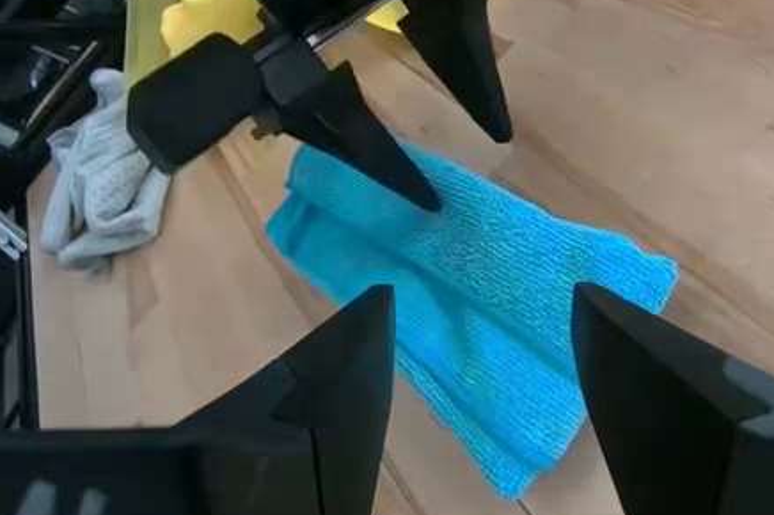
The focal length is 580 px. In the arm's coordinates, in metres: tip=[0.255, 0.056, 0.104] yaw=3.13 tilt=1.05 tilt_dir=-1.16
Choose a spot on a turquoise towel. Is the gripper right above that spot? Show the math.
Turquoise towel: pixel (478, 288)
Going straight down, the gripper lands at: (666, 418)
Gap right in the image: about -0.058 m
Gap up in the image: about 0.053 m
Image right, in the arm's axes = (cos(yaw), sin(yaw)) = (cos(3.13), sin(3.13)) = (-1.000, 0.012)
Image up, in the arm's axes = (-sin(yaw), cos(yaw)) = (-0.012, -1.000)
Move = gap right * image right + gap up * image up = -0.058 * (-1.000, 0.012) + 0.053 * (-0.012, -1.000) = (0.057, -0.054) m
New position = tip + move = (0.255, 0.056) + (0.057, -0.054) = (0.312, 0.002) m
Distance to move = sqrt(0.057^2 + (-0.054)^2) = 0.079 m
Lined up (within 0.02 m)? 0.079 >= 0.02, so no
